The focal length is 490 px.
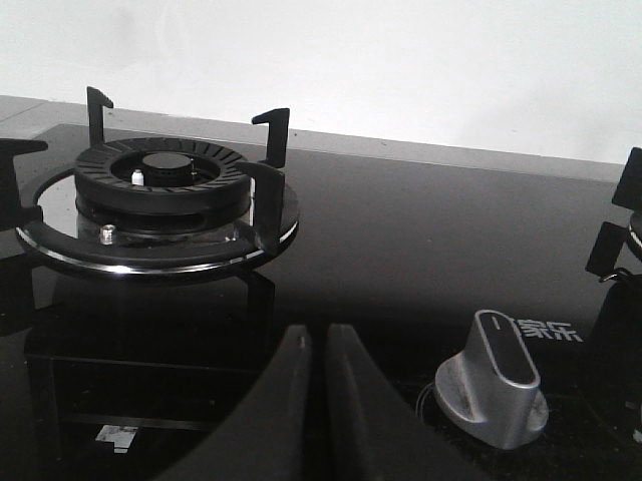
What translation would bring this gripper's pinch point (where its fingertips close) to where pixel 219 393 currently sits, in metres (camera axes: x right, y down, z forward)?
(-0.040, 0.036, 0.081)

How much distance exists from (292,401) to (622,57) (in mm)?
628

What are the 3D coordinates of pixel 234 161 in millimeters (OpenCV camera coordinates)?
(-61, -41, 344)

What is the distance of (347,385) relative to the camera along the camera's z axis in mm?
85

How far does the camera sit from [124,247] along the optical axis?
276 mm

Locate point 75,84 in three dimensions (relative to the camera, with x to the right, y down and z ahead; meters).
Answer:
(-0.272, -0.150, 0.552)

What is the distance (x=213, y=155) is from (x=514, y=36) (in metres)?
0.382

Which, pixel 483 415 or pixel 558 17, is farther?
pixel 558 17

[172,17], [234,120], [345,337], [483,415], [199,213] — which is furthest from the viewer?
[234,120]

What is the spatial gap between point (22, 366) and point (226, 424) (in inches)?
6.55

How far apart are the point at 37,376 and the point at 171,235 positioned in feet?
0.356

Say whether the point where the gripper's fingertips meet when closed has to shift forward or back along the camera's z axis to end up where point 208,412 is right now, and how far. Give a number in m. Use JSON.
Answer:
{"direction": "forward", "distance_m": 0.071}

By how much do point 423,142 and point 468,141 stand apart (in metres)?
0.055

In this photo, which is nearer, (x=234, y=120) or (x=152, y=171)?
(x=152, y=171)

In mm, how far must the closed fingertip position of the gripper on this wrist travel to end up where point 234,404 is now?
91

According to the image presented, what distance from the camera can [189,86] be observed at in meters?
0.556

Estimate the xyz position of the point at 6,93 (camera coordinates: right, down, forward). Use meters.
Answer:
(-0.350, -0.141, 0.555)

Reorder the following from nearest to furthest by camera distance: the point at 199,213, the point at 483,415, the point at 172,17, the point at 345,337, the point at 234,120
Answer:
the point at 345,337 < the point at 483,415 < the point at 199,213 < the point at 172,17 < the point at 234,120

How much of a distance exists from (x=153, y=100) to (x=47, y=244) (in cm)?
33.0

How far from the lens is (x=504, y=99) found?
578mm

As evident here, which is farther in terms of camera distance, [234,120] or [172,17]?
[234,120]

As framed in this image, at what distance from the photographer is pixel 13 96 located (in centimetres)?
55.6

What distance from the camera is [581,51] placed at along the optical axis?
21.95 inches

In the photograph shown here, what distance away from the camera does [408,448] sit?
0.223 ft

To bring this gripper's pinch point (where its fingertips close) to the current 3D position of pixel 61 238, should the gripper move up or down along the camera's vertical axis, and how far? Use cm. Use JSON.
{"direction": "up", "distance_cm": 2.3}

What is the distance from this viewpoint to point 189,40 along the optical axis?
53.5 centimetres

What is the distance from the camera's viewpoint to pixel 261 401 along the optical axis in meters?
0.079
